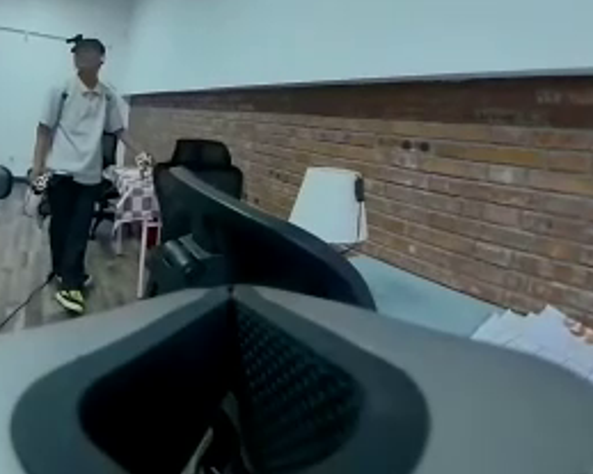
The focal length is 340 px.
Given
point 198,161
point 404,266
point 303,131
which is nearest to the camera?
point 404,266

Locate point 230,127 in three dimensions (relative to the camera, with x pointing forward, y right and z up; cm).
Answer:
(195.0, -39.1, 63.8)

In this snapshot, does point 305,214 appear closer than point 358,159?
Yes

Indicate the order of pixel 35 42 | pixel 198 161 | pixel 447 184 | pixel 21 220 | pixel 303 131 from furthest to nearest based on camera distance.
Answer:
pixel 35 42, pixel 21 220, pixel 198 161, pixel 303 131, pixel 447 184

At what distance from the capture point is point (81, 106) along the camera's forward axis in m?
1.51

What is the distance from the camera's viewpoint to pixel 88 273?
83.33 inches

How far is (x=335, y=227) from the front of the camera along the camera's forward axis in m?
0.83

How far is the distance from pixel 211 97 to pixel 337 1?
128.2 cm

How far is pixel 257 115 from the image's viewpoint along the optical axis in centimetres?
174.1

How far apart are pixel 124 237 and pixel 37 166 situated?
1.25 m

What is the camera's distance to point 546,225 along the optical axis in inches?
33.49

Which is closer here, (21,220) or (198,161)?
(198,161)

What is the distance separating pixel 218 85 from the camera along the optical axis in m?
1.80

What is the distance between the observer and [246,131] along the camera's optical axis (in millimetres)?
1826

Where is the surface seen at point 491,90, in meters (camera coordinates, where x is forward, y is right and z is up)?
(0.878, 0.572, 0.373)

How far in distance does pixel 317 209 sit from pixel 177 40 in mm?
2206

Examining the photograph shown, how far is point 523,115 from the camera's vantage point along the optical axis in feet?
2.73

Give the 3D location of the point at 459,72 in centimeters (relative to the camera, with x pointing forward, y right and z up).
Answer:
(82.7, 45.5, 40.8)

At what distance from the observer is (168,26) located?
2.39 meters

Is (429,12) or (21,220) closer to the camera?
(429,12)

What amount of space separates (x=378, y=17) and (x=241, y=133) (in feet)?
3.61

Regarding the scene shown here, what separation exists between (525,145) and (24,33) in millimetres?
4785

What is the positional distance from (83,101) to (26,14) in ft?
9.85
